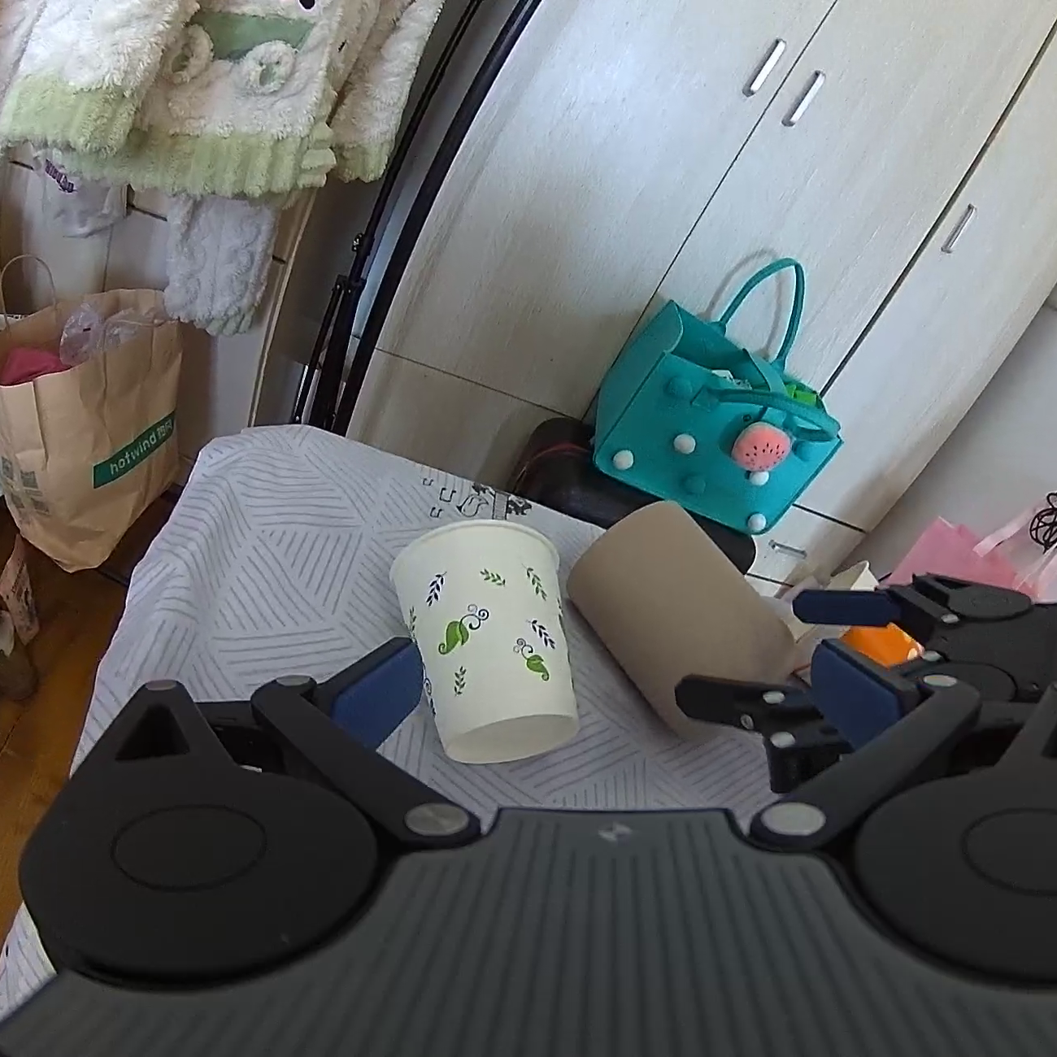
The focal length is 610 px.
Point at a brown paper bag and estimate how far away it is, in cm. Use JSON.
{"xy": [90, 475], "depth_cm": 57.3}
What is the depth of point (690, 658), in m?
0.260
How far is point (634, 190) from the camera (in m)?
0.713
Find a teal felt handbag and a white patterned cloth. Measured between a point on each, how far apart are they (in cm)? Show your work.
Teal felt handbag: at (705, 424), depth ~ 72.1 cm
White patterned cloth: at (267, 577), depth ~ 22.4 cm
Offset across the image ~ 28.7 cm
Depth offset = 72.1 - 22.4 = 49.7 cm
Straight-line distance = sqrt(offset across the image**2 + depth offset**2) = sqrt(28.7**2 + 49.7**2) = 57.4 cm
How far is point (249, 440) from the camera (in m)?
0.271
